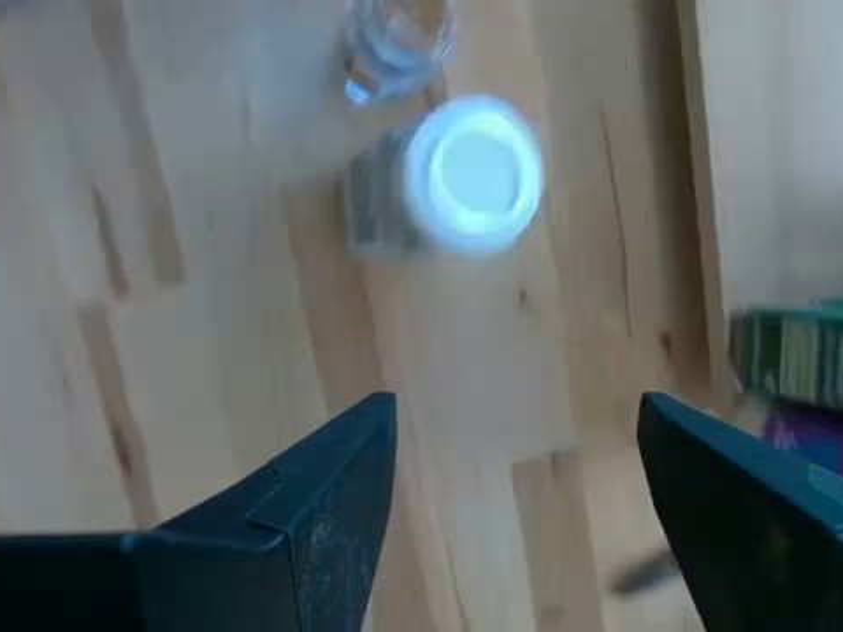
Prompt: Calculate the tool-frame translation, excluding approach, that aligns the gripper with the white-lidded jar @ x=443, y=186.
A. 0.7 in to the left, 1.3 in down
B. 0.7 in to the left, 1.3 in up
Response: B

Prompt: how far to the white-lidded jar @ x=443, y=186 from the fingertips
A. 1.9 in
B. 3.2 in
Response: B

